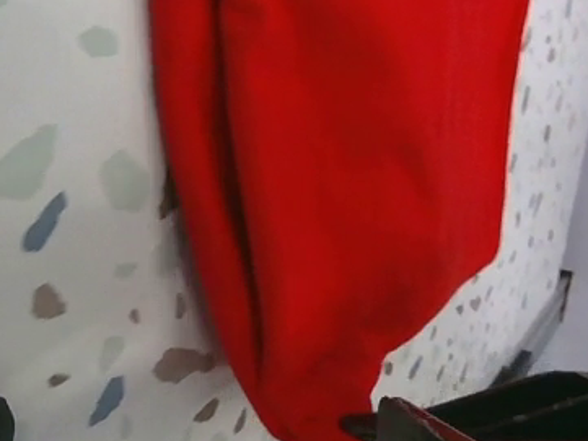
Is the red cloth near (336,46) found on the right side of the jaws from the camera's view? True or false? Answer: true
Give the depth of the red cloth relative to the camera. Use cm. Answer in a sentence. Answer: Seen from the camera, the red cloth lies at a depth of 18.0 centimetres.
